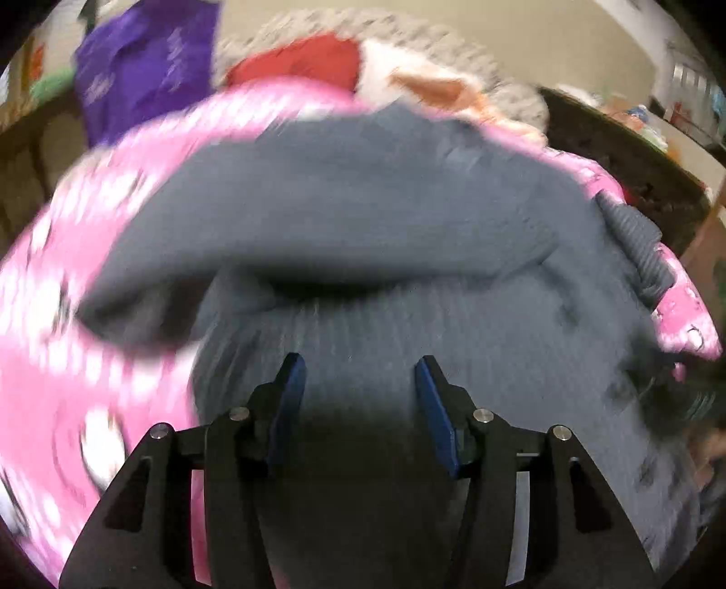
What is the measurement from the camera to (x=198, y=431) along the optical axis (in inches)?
2.82

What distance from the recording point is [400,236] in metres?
0.161

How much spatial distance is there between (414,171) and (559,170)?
0.750 ft

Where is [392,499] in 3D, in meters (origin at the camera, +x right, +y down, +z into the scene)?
(0.012, 0.077, 0.084)

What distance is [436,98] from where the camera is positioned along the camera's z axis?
0.593 m

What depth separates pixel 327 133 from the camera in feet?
0.713

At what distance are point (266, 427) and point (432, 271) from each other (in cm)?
12.3

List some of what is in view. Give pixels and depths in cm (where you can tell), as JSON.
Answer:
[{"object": "red cloth", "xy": [300, 59]}, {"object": "blanket", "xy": [67, 363]}, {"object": "purple bag", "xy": [145, 63]}, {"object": "grey fuzzy rug", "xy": [519, 104], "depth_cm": 72.9}]

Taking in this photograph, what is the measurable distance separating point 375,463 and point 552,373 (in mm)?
112

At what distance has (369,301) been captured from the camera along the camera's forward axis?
14.1 centimetres

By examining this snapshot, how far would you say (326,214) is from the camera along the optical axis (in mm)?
157

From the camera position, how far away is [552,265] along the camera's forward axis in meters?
0.186

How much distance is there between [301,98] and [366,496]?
368 millimetres

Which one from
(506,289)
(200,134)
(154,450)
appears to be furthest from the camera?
(200,134)

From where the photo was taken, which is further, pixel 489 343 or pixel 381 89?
pixel 381 89

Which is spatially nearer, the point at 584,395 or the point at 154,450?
the point at 154,450

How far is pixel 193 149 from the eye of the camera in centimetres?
22.0

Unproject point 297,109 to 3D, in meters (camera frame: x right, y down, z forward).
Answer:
(-0.068, -0.206, 0.253)
